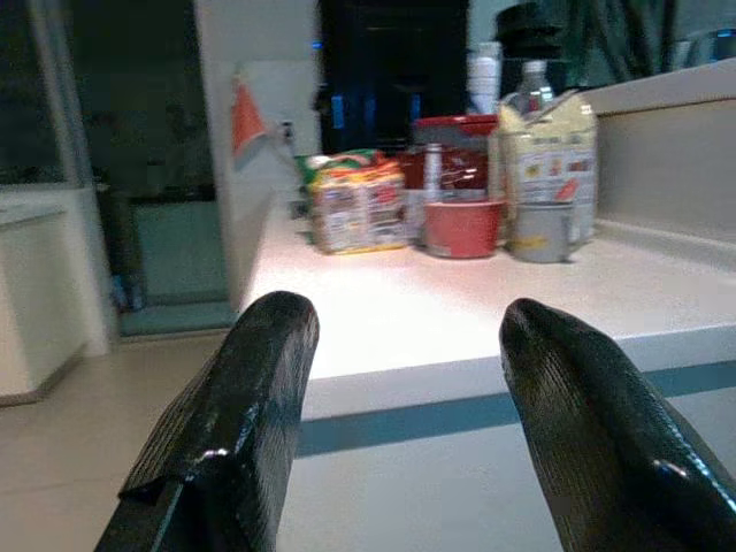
Estimate the distance that separates the spot at (429,513) and the spot at (657,360).
[a] 0.235 metres [b] 0.464 metres [c] 0.918 metres
a

Estimate the distance that separates the spot at (437,163) and the spot at (273,409).
[a] 0.315 metres [b] 0.741 metres [c] 0.483 metres [d] 0.205 metres
b

Estimate the distance that separates the spot at (544,472) and the spot at (458,386).
[a] 0.131 metres [b] 0.285 metres
b

